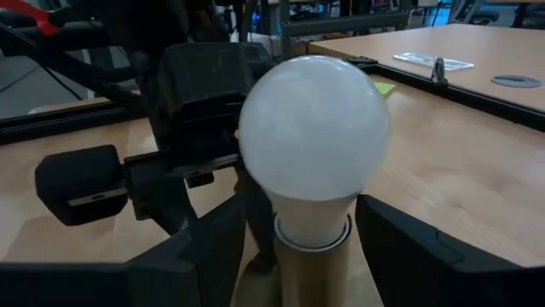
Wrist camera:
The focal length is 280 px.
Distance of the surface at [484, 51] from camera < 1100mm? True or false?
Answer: True
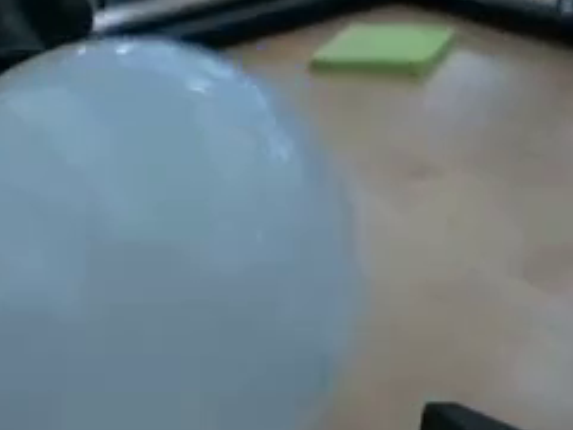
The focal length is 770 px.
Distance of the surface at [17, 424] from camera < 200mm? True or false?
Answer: True
